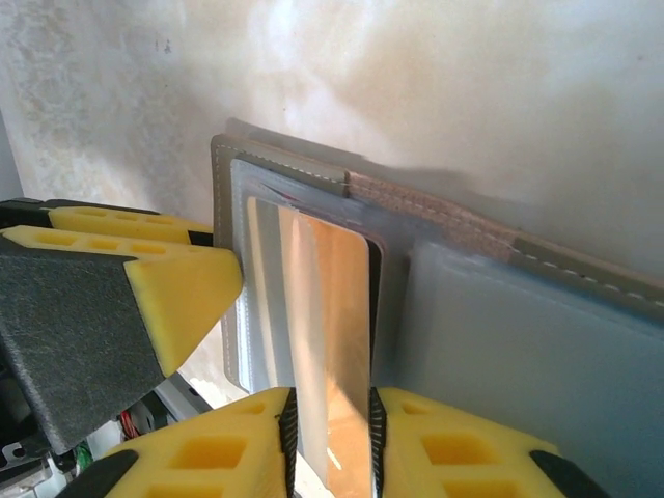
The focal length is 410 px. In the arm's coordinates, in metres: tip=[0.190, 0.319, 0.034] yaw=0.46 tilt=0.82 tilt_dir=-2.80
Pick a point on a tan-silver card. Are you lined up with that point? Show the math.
Tan-silver card: pixel (327, 312)
Going straight down, the gripper lands at: (388, 371)
Offset right in the picture ≈ -0.018 m
Offset up in the picture ≈ 0.012 m
Picture right, in the arm's axes = (cos(yaw), sin(yaw)) = (cos(0.46), sin(0.46)) = (0.896, 0.444)
Picture up, in the arm's axes = (-sin(yaw), cos(yaw)) = (-0.444, 0.896)
Move = offset right · picture right + offset up · picture up = -0.018 · (0.896, 0.444) + 0.012 · (-0.444, 0.896) = (-0.021, 0.003) m
Goal = tip + move = (0.190, 0.319) + (-0.021, 0.003) = (0.169, 0.322) m
Distance to move = √((-0.021)² + 0.003²) = 0.021 m
Lined up (within 0.02 m)? 0.021 ≥ 0.02, so no
